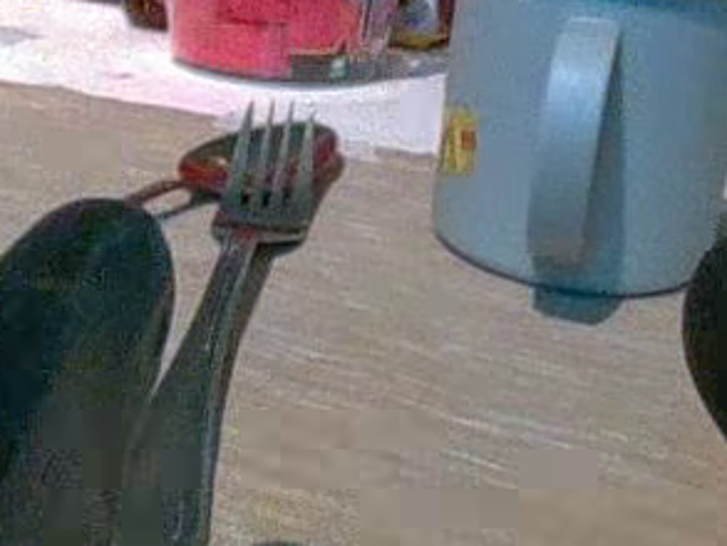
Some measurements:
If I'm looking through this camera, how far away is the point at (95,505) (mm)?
About 80 mm.
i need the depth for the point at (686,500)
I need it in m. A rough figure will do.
About 0.17 m.
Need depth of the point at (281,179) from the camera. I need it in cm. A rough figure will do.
About 28 cm.
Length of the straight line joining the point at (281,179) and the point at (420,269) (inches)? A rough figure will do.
About 2 in.
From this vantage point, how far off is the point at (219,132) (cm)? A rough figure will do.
About 35 cm.
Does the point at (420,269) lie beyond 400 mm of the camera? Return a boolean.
False
